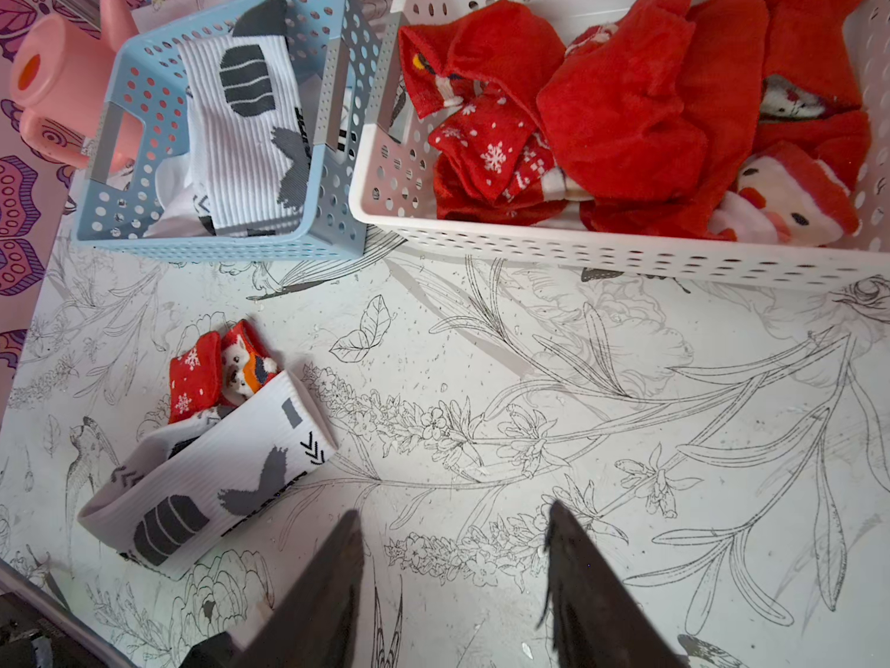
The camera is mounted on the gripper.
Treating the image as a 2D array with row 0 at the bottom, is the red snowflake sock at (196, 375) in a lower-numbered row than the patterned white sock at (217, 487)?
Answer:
no
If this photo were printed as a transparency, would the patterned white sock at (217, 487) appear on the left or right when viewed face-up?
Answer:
left
